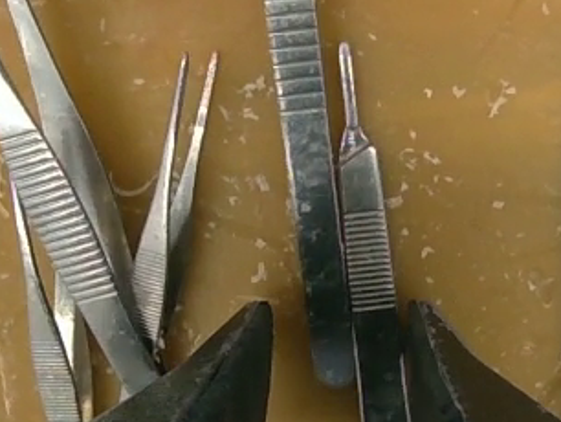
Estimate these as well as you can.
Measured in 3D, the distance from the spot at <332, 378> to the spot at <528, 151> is 6 cm.
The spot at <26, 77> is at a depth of 15 cm.
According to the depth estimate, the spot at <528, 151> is 14 cm from the camera.
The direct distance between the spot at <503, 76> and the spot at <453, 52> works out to 1 cm.
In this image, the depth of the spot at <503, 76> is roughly 14 cm.
